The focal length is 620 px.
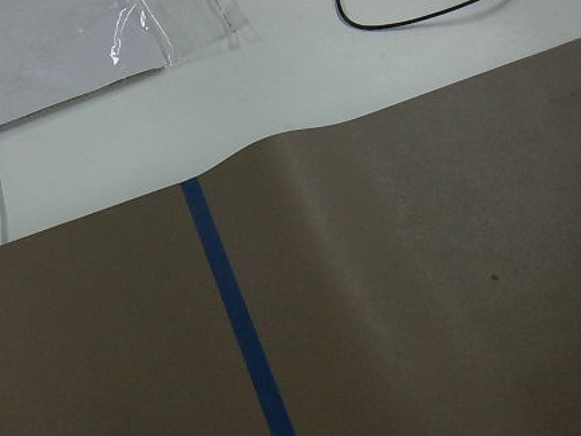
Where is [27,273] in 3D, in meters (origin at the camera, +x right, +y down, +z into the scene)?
(-0.139, 0.029, 0.320)

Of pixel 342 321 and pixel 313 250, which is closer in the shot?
pixel 342 321

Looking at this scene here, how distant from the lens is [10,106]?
0.517 meters

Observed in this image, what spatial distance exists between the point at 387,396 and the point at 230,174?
0.144 m

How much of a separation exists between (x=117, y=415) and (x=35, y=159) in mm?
282

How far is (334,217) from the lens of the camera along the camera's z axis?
326mm

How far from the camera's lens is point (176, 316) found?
0.303m

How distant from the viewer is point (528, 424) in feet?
0.880

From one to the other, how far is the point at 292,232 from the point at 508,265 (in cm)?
10.6

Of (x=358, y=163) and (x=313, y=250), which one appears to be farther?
(x=358, y=163)

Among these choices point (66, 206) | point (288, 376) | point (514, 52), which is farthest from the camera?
point (514, 52)

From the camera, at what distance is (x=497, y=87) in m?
0.363

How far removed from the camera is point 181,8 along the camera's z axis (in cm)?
56.6

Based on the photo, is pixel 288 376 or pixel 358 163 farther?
pixel 358 163

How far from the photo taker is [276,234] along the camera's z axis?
32.3 cm

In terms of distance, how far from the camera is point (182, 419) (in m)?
0.277

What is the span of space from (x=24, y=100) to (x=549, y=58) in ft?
1.312

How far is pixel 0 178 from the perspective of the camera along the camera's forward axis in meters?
0.484

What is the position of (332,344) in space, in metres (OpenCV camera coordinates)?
(0.020, 0.059, 0.291)

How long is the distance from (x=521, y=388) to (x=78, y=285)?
21.8 centimetres

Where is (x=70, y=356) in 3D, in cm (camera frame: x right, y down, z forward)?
(-10.8, 6.8, 29.6)

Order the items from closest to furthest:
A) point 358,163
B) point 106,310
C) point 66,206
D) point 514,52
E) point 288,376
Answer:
point 288,376 < point 106,310 < point 358,163 < point 66,206 < point 514,52

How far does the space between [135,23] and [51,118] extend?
0.118 metres
